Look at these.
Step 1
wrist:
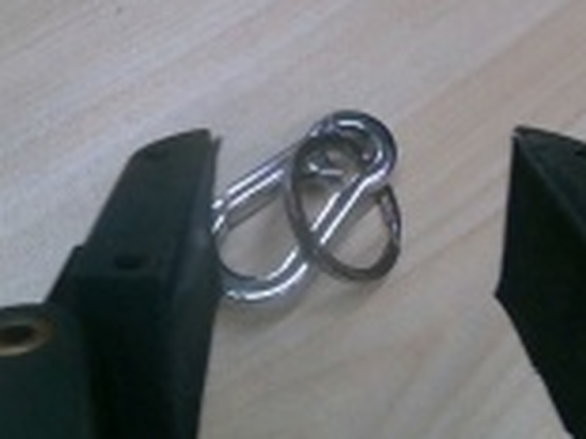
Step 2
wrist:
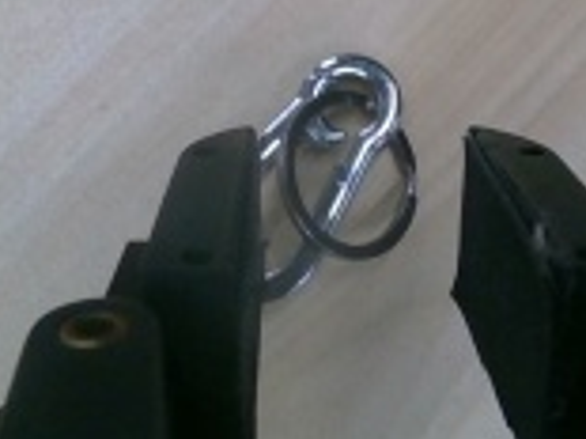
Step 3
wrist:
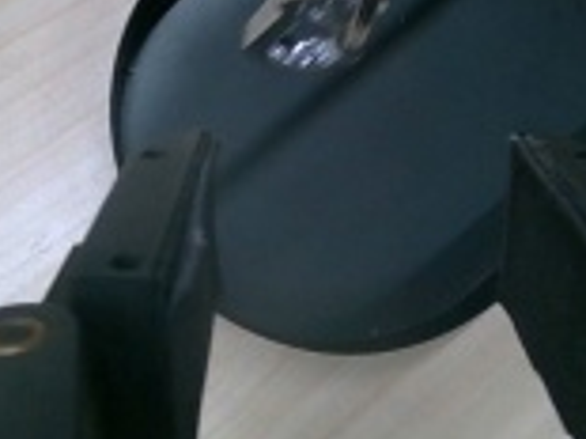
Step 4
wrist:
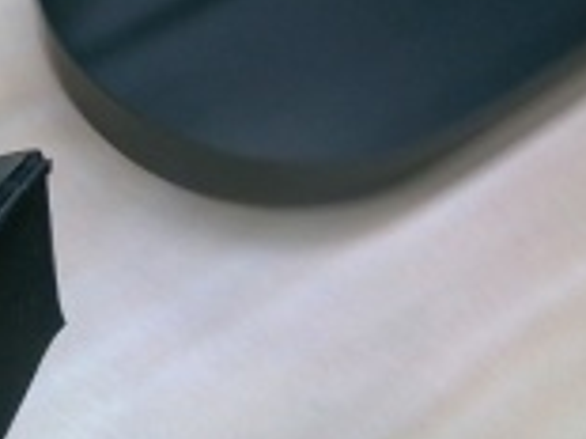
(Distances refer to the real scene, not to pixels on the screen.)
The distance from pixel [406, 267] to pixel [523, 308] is 0.034m.
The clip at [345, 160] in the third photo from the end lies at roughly 0.152m from the camera.
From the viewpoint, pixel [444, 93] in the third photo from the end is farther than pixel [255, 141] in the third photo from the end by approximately 0.046m.
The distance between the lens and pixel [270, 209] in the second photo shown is 0.151m.
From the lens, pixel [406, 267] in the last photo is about 0.226m away.
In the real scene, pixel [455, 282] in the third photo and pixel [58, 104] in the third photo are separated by 0.150m, point to point.
